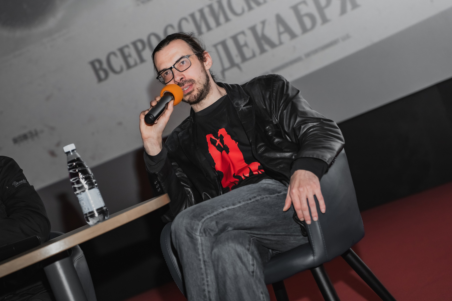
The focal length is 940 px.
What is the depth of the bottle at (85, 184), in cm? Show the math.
Edges: (67, 144), (98, 222)
Real size ≈ 22.2 cm
Apparent size = √((98 − 67)² + (222 − 144)²) = 84 px
Distance = focal length × real size ÷ apparent size = 940 × 22.2 ÷ 84 = 248.4 cm
